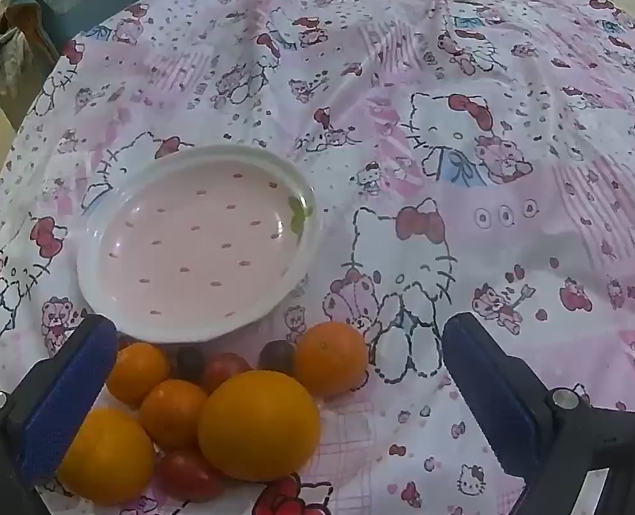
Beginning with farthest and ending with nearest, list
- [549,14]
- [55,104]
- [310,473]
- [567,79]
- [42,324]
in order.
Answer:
[549,14]
[55,104]
[567,79]
[42,324]
[310,473]

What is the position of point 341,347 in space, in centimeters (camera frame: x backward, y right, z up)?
(-21.5, 1.4, -5.0)

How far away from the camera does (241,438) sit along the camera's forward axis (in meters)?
0.175

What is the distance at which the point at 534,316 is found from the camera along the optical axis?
0.236 metres

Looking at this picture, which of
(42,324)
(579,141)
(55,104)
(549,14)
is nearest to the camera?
(42,324)

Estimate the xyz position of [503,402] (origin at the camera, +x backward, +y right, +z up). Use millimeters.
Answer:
(-75, 41, -32)

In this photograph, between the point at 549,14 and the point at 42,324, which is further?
the point at 549,14

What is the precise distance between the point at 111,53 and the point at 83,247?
1.187 feet

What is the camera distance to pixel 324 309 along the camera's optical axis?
0.260 metres

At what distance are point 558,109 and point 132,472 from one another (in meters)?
0.459

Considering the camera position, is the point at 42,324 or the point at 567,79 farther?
the point at 567,79

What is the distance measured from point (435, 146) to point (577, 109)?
18.9 cm

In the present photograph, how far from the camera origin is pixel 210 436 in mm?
178

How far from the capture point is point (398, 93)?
0.397m

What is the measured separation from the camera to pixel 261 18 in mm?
486

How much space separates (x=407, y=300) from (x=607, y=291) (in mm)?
161

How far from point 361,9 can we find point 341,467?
640 mm

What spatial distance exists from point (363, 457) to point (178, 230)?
0.767ft

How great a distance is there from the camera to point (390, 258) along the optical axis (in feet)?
0.906

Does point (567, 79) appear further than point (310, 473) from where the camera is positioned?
Yes

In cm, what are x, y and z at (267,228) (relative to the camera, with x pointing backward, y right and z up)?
(-31.6, -4.0, 2.3)

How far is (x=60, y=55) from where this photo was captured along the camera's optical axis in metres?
0.448

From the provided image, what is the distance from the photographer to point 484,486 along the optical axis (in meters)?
0.170
